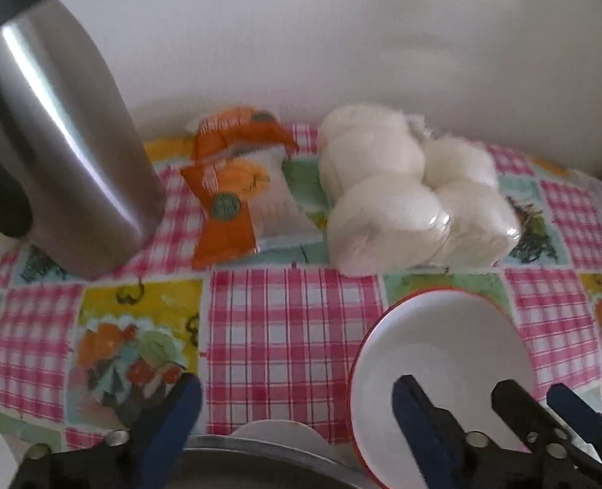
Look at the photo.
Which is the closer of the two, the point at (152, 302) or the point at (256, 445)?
The point at (256, 445)
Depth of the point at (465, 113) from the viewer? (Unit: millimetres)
333 millimeters
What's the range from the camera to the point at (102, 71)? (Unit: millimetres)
144 millimeters
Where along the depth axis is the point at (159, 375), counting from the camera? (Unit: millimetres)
177 millimeters
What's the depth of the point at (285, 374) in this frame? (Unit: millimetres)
181 millimeters
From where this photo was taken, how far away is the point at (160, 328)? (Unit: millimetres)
195 millimeters
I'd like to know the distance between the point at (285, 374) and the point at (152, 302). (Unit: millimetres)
114 millimeters
